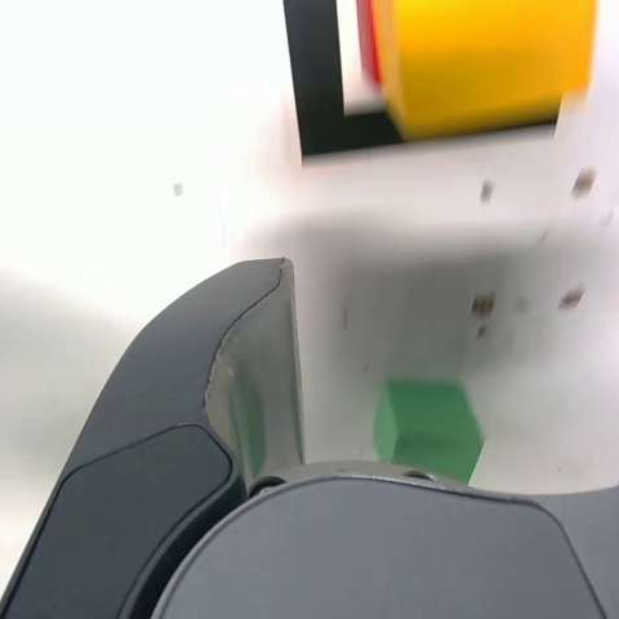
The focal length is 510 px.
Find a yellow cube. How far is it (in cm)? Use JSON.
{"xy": [484, 58], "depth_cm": 10.6}
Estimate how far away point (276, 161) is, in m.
0.201
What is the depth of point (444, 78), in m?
0.109
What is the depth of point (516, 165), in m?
0.199
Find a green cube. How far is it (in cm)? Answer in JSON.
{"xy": [431, 430], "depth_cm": 23.2}
